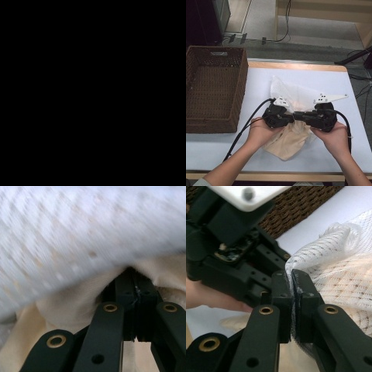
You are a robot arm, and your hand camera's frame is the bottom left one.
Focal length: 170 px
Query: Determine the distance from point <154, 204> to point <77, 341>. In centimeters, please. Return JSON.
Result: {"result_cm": 5.9}
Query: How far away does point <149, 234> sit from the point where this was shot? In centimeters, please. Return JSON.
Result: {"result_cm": 6.3}
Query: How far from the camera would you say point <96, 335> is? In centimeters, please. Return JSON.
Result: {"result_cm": 5.8}
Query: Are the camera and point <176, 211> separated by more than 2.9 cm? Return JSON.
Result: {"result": true}
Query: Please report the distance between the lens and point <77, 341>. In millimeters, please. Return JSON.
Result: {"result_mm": 63}
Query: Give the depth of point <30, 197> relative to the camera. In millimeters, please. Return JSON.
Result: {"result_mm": 81}
